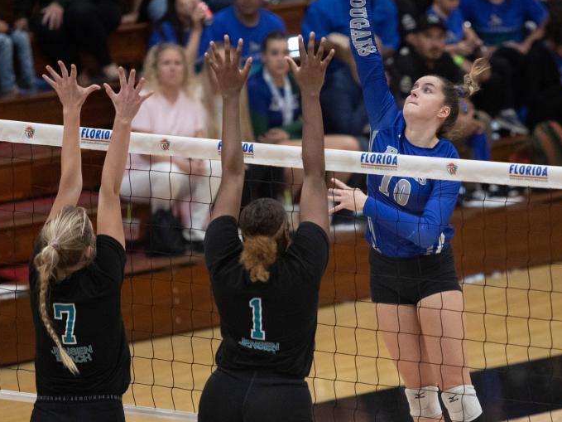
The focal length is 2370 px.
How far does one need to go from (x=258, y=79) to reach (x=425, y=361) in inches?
294

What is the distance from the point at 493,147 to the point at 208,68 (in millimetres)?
4063

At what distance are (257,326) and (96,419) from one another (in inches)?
33.5

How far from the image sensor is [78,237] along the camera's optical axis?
896 cm

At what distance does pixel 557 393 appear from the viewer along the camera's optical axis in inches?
595

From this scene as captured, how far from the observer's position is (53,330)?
9024 millimetres

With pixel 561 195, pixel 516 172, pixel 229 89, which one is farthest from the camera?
pixel 561 195

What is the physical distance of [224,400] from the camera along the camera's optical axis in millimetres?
8553

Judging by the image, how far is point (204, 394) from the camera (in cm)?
873

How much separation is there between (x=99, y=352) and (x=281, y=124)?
32.7 feet

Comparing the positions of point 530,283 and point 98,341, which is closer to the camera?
point 98,341

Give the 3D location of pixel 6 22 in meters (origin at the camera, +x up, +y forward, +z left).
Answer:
(1.63, 20.61, 2.38)

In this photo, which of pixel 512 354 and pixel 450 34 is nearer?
pixel 512 354

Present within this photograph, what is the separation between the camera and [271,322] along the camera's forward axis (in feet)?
28.1

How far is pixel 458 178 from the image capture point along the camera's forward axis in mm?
10987

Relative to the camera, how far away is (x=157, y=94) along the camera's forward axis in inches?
711

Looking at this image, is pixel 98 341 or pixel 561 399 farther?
pixel 561 399

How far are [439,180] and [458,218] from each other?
8712mm

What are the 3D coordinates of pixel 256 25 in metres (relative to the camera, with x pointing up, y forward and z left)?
(1.55, 19.84, 0.20)

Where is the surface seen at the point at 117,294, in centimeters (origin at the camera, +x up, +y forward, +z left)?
(-32, 922, 63)

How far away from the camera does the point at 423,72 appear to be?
19.8 m

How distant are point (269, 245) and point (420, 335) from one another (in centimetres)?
338

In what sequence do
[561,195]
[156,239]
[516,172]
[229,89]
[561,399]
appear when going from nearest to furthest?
[229,89] → [516,172] → [561,399] → [156,239] → [561,195]
